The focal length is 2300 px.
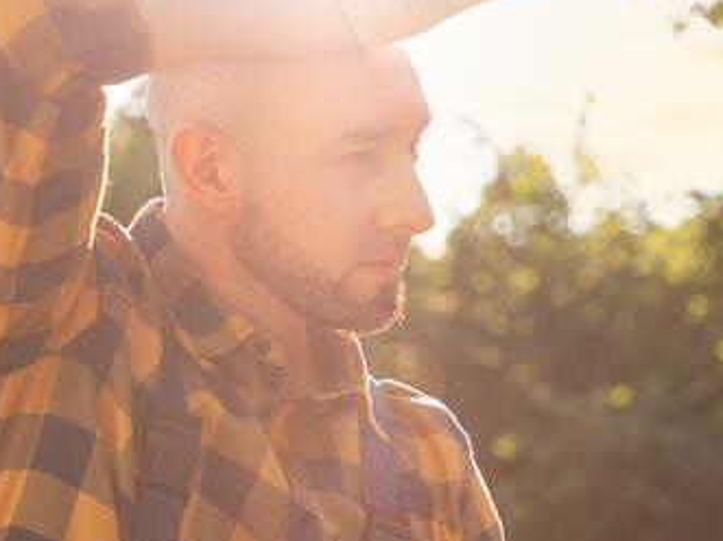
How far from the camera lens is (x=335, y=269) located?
2851mm

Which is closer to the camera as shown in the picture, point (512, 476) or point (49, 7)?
point (49, 7)

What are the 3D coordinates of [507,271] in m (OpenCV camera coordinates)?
(1.12, 0.01, 17.54)

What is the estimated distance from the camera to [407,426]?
3150mm

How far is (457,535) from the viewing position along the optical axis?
3.13 m

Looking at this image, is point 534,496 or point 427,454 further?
point 534,496

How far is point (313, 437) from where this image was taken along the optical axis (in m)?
2.96

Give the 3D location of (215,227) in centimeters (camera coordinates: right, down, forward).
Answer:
(-19, -5, 294)

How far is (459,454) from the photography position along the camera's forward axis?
3152 millimetres

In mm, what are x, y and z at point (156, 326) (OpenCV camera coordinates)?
(-248, 67, 2786)

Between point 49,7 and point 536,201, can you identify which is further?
point 536,201

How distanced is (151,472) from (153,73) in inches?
21.9

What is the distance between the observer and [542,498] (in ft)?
51.3

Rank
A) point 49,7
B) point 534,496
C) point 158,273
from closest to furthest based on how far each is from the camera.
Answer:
point 49,7 < point 158,273 < point 534,496

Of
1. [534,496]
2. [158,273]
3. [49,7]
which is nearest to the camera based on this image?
[49,7]

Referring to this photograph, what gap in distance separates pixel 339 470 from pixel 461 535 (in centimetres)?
28

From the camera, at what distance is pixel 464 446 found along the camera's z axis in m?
3.18

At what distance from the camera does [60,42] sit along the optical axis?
247 centimetres

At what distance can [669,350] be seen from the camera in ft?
55.5

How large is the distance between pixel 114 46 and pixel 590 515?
13393 millimetres

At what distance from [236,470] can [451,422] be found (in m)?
0.52

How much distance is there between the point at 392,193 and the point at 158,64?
1.36 ft

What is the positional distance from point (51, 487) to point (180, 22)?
1.77 ft
